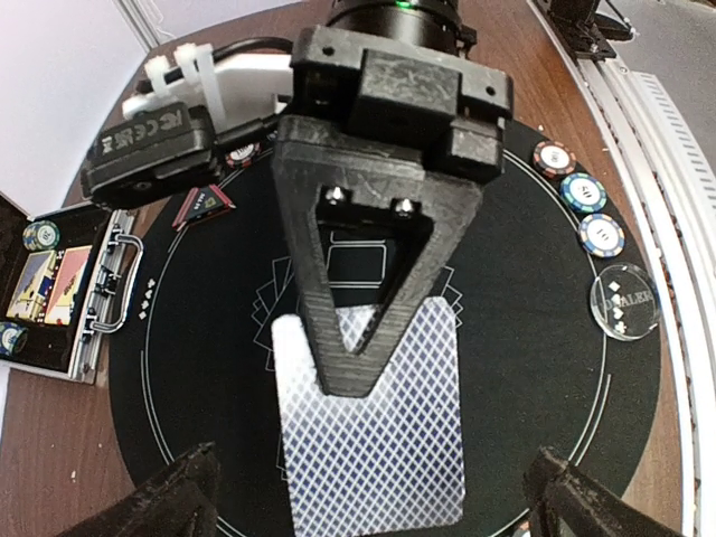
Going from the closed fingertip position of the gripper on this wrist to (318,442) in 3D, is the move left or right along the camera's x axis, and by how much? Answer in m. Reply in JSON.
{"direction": "left", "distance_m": 0.018}

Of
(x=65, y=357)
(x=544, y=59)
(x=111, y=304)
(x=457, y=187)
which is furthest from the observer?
(x=544, y=59)

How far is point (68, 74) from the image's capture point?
41.6 cm

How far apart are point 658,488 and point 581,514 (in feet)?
0.74

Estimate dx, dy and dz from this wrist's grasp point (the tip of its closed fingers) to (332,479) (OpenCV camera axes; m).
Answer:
(-0.013, 0.016, 0.024)

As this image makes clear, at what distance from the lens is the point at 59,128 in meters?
0.42

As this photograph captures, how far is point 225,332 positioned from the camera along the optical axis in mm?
290

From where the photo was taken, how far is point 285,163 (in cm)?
10.7

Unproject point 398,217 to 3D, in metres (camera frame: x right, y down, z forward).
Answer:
(0.010, -0.020, 0.118)

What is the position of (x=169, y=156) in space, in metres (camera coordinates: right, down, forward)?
(-0.065, -0.040, 0.106)

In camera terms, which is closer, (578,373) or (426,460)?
(426,460)

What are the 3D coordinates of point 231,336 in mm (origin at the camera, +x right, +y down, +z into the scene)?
(-111, 45, 288)

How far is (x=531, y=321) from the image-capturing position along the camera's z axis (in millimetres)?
252

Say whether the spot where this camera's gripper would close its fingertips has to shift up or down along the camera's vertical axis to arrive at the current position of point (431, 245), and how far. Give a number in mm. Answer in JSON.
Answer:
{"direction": "up", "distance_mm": 64}

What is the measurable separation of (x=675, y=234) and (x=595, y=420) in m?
0.18

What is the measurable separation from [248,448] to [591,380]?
0.821 feet

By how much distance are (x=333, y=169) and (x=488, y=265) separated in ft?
0.64

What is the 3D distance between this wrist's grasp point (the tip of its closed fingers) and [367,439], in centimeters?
2.8

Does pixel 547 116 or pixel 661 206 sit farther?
pixel 547 116

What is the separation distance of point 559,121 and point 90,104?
700 millimetres

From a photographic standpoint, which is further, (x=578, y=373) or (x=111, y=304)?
(x=111, y=304)

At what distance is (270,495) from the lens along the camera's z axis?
232 mm

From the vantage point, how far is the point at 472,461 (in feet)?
0.72

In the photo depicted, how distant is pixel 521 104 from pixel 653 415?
315 mm

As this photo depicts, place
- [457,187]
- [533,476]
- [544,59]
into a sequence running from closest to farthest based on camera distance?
[533,476], [457,187], [544,59]

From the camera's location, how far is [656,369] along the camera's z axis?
0.714ft

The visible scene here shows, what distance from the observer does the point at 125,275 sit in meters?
0.33
